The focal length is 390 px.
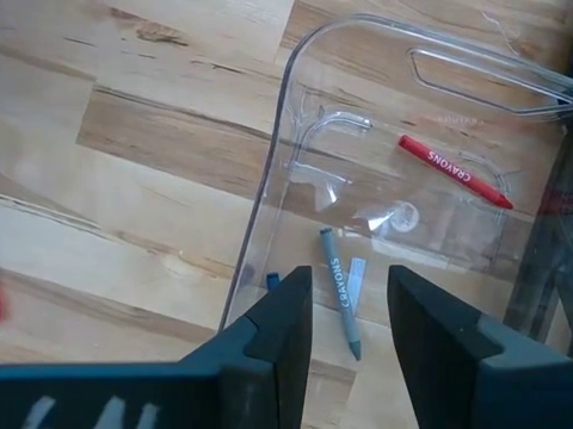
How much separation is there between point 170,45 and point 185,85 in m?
0.03

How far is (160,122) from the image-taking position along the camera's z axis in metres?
0.25

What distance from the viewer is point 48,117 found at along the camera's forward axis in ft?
0.83

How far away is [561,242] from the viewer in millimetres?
232

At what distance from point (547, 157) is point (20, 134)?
1.139ft

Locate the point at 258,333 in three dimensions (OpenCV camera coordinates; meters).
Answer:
(-0.005, 0.020, 0.067)

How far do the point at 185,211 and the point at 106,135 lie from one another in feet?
0.22

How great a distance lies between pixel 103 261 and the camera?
0.26m

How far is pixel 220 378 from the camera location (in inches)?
1.39

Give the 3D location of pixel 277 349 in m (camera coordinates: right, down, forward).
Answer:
(-0.001, 0.021, 0.062)

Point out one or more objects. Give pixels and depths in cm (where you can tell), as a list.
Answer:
- clear bin (289, 143)
- red crayon (455, 173): 24.5 cm

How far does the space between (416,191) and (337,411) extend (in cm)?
15.9

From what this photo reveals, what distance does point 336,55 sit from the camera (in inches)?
9.99

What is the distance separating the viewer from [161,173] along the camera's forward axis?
25.5cm

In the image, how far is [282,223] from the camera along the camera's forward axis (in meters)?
0.26
